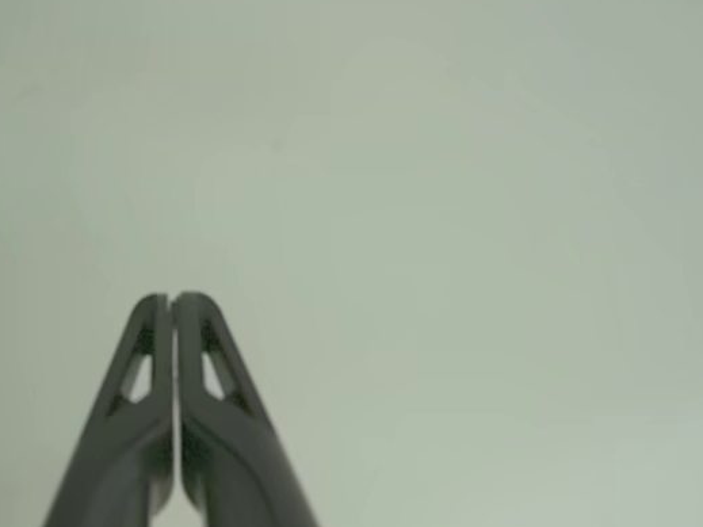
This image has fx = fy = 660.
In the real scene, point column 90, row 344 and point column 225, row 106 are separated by 32.2 cm, point to point.
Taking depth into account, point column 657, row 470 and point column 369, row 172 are 60.1 cm apart.
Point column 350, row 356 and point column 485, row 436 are 22.3 cm apart.
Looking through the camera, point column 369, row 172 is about 69.8 cm away.
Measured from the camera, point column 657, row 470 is 99.8 cm away.
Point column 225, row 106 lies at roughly 63.0 cm from the camera.
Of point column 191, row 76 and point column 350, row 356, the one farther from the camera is point column 350, row 356.
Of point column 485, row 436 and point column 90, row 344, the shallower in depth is point column 90, row 344.
